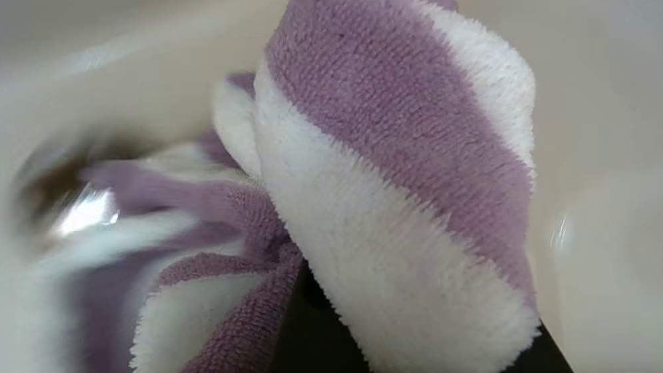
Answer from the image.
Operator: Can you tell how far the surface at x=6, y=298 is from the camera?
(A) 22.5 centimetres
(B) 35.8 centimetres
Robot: (A) 22.5 centimetres
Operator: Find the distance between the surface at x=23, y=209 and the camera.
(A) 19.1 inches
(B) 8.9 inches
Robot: (B) 8.9 inches
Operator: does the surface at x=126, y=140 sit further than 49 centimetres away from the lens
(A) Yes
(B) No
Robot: (B) No
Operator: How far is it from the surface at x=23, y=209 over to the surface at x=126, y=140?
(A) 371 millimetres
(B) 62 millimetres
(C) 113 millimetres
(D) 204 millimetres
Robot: (B) 62 millimetres
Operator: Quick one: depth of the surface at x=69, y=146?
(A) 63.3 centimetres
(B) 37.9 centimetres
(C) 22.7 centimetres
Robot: (C) 22.7 centimetres
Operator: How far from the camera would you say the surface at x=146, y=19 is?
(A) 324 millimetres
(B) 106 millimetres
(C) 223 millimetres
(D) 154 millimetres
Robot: (C) 223 millimetres
